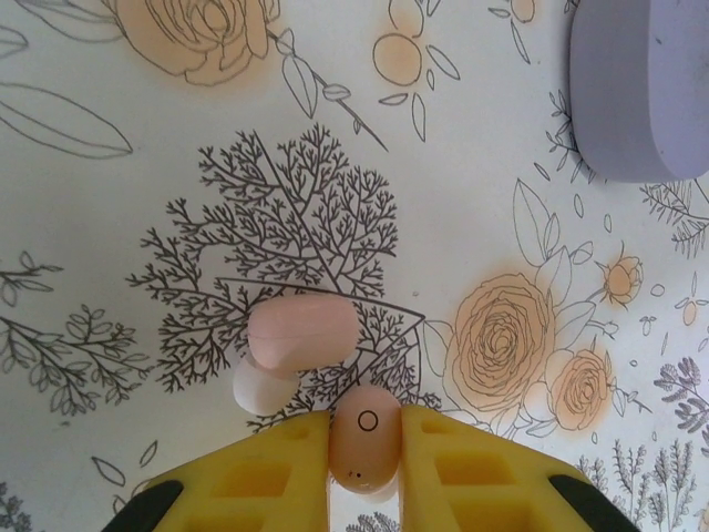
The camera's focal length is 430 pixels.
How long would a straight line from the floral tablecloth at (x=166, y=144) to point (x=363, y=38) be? 4.7 cm
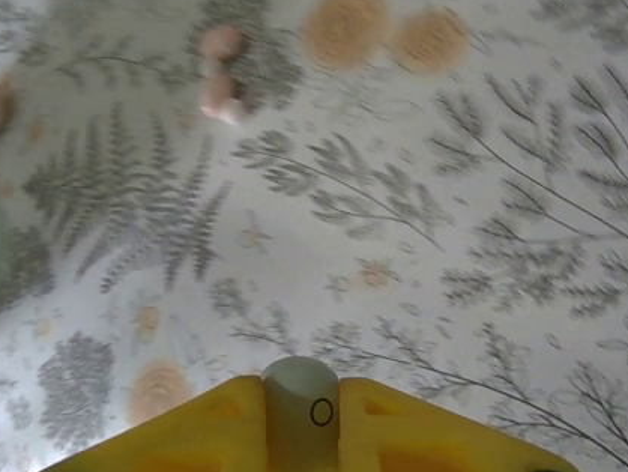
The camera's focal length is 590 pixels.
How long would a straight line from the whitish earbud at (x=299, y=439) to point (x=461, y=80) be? 17.8 cm
